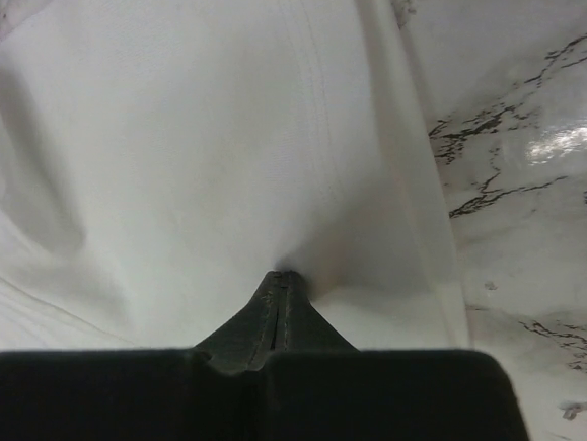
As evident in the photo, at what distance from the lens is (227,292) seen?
16.3 cm

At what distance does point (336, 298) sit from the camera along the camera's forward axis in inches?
5.66

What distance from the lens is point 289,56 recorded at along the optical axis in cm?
10.4

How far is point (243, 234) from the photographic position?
0.469 feet

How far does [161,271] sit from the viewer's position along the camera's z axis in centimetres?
17.2

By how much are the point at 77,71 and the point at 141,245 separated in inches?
2.75

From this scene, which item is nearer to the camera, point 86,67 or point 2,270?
point 86,67

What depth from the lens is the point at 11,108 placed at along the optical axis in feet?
0.490

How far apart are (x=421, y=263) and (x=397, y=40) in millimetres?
66

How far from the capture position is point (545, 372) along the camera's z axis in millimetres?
133

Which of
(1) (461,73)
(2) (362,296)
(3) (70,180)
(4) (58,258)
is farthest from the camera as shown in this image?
(4) (58,258)

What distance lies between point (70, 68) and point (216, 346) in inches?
4.21

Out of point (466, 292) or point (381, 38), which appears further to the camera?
point (466, 292)

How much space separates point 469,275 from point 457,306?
0.014m

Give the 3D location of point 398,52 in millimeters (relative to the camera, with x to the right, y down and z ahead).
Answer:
(25, -40, 94)

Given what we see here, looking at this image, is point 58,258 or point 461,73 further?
point 58,258

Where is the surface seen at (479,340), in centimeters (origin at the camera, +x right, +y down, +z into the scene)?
(6.4, 4.1, 13.5)

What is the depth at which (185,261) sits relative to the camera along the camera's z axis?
16.2 centimetres

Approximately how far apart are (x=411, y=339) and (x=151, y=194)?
0.109 m

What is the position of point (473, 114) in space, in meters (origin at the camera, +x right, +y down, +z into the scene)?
(0.044, -0.026, 0.096)

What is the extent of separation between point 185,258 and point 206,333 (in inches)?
1.69

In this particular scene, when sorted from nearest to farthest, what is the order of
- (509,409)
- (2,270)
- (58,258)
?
(509,409) < (58,258) < (2,270)

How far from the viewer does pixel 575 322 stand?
0.119 m
